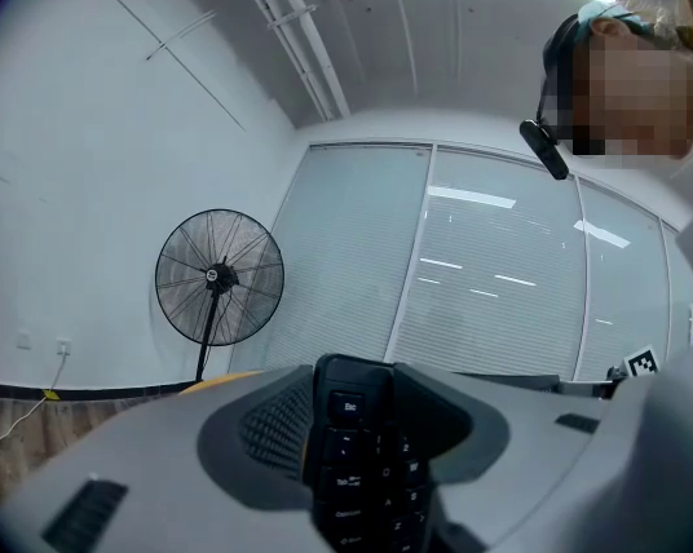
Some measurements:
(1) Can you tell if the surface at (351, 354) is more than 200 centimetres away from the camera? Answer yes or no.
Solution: no
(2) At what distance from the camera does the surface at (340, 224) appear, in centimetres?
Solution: Close to 125.8 centimetres.
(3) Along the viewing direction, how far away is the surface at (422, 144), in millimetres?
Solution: 1180 millimetres or so.
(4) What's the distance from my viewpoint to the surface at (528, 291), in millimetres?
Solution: 805 millimetres.
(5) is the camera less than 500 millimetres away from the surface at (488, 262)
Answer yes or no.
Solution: no
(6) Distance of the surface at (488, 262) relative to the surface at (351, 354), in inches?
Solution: Close to 36.1 inches.
